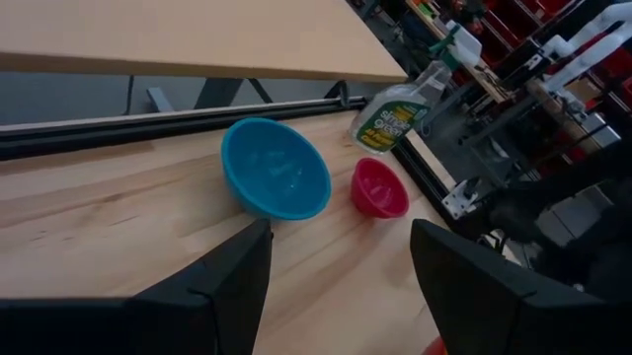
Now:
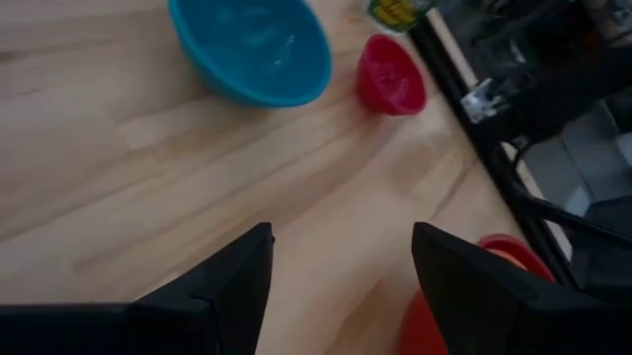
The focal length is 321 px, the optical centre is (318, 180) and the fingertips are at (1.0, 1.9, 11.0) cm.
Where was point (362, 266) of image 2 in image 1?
[366, 349]
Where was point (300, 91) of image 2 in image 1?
[308, 207]
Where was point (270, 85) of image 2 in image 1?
[286, 203]
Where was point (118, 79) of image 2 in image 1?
[183, 205]
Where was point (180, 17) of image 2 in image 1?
[226, 156]
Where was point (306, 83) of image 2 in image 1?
[312, 200]
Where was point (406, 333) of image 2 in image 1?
out of view
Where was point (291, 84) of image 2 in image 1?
[301, 202]
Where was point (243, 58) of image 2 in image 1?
[266, 184]
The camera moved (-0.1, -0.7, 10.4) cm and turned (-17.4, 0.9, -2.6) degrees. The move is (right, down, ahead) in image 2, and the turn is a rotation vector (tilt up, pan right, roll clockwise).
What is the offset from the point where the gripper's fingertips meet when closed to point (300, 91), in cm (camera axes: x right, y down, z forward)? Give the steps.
In image 1: (308, 207)
Lens distortion: small, but the shift is too small to rely on once the turn is undone
Estimated depth ≈ 30.4 cm
Right of the camera = (x - centre x) × depth / focal length = (300 - 318) × 30.4 / 321 = -1.7 cm
Down from the camera = (y - centre y) × depth / focal length = (91 - 180) × 30.4 / 321 = -8.4 cm
From the fingertips = (right, down, depth) - fingertips = (-1.7, -8.4, 30.4) - (1.0, 1.9, 11.0) = (-2.7, -10.3, 19.4) cm
Between the fingers? no
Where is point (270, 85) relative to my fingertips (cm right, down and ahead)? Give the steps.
In image 1: (286, 203)
Lens distortion: small, but the shift is too small to rely on once the turn is undone
Estimated depth ≈ 32.1 cm
Right of the camera = (x - centre x) × depth / focal length = (270 - 318) × 32.1 / 321 = -4.8 cm
Down from the camera = (y - centre y) × depth / focal length = (85 - 180) × 32.1 / 321 = -9.5 cm
From the fingertips = (right, down, depth) - fingertips = (-4.8, -9.5, 32.1) - (1.0, 1.9, 11.0) = (-5.8, -11.4, 21.1) cm
Between the fingers? no
